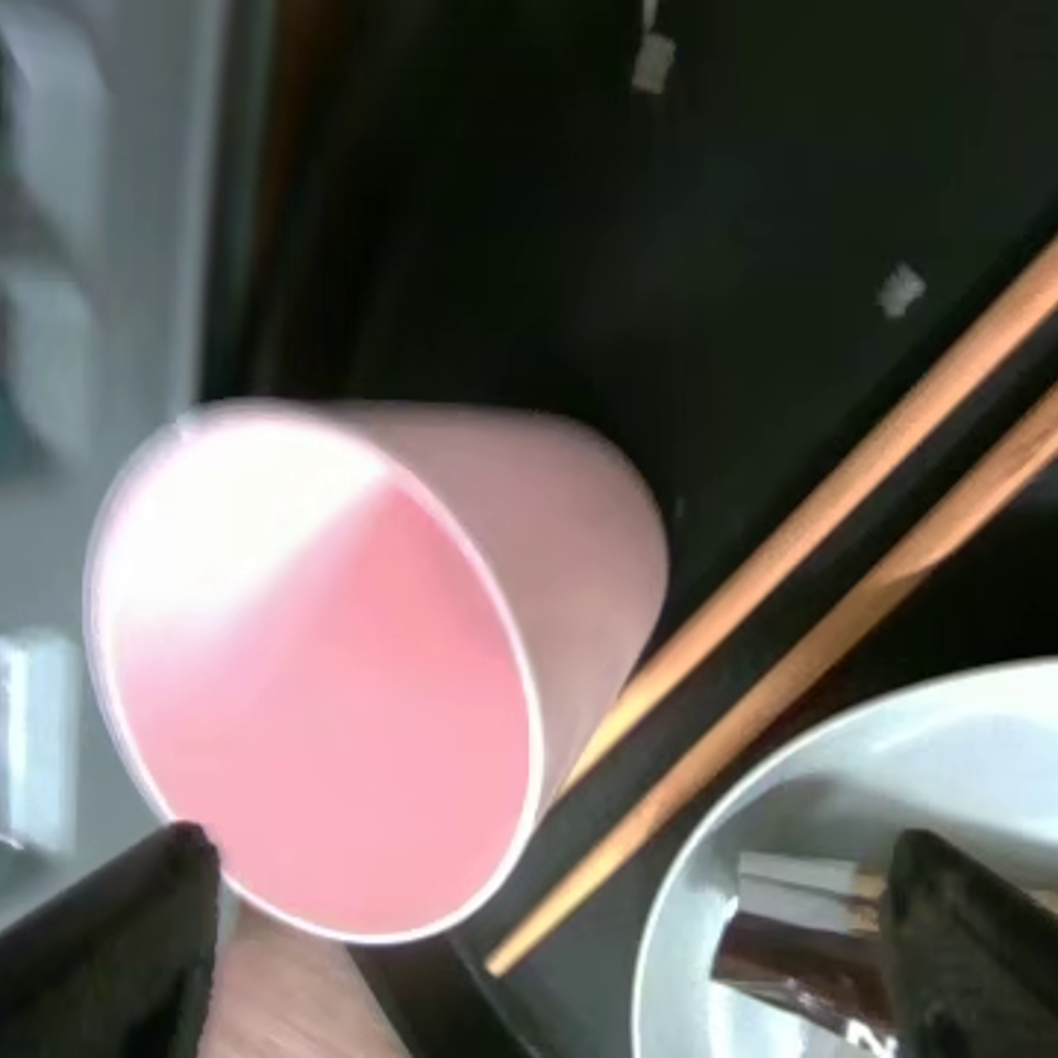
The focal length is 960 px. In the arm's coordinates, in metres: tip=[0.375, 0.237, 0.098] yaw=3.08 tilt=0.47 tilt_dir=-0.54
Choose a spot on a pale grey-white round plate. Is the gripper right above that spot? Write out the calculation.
Pale grey-white round plate: at (1044, 759)
Spot straight below the gripper: (763, 606)
Offset right in the image ≈ 0.051 m
Offset up in the image ≈ -0.021 m
Image right, in the arm's axes = (cos(yaw), sin(yaw)) = (cos(3.08), sin(3.08)) = (-0.998, 0.062)
Image up, in the arm's axes = (-sin(yaw), cos(yaw)) = (-0.062, -0.998)
Move = offset right * image right + offset up * image up = 0.051 * (-0.998, 0.062) + (-0.021) * (-0.062, -0.998) = (-0.050, 0.024) m
New position = tip + move = (0.375, 0.237) + (-0.050, 0.024) = (0.325, 0.261) m
Distance to move = sqrt((-0.050)^2 + 0.024^2) = 0.055 m
Lined up (within 0.02 m)? 0.055 >= 0.02, so no
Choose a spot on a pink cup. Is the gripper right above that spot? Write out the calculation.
Pink cup: at (339, 745)
Spot straight below the gripper: (763, 606)
Offset right in the image ≈ -0.060 m
Offset up in the image ≈ -0.018 m
Image right, in the arm's axes = (cos(yaw), sin(yaw)) = (cos(3.08), sin(3.08)) = (-0.998, 0.062)
Image up, in the arm's axes = (-sin(yaw), cos(yaw)) = (-0.062, -0.998)
Move = offset right * image right + offset up * image up = -0.060 * (-0.998, 0.062) + (-0.018) * (-0.062, -0.998) = (0.061, 0.014) m
New position = tip + move = (0.375, 0.237) + (0.061, 0.014) = (0.436, 0.251) m
Distance to move = sqrt(0.061^2 + 0.014^2) = 0.063 m
Lined up (within 0.02 m)? 0.063 >= 0.02, so no
